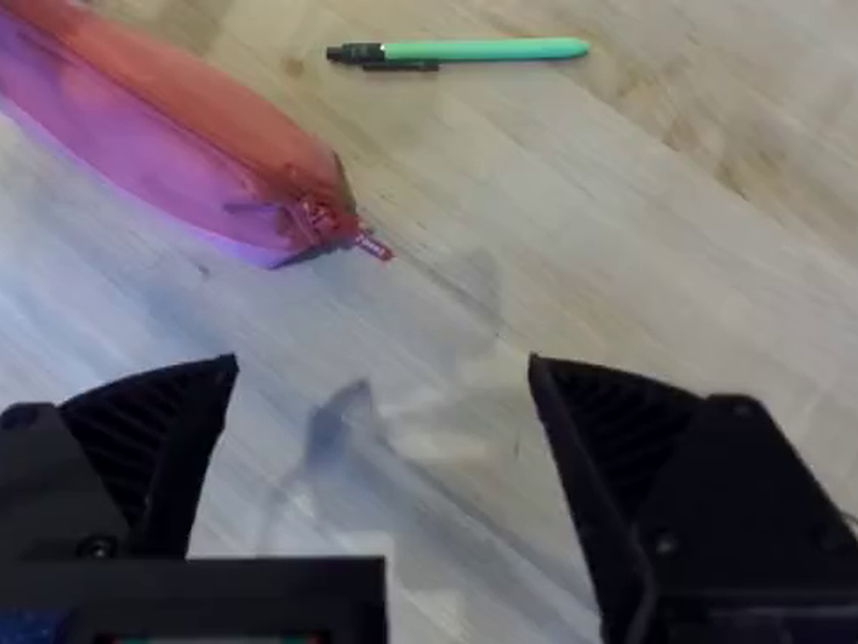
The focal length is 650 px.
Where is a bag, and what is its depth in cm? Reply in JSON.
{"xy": [147, 133], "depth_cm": 30.7}
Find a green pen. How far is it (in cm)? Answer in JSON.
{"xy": [460, 52], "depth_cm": 36.8}
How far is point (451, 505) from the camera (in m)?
0.358
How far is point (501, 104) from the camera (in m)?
0.371
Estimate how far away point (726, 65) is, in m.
0.359
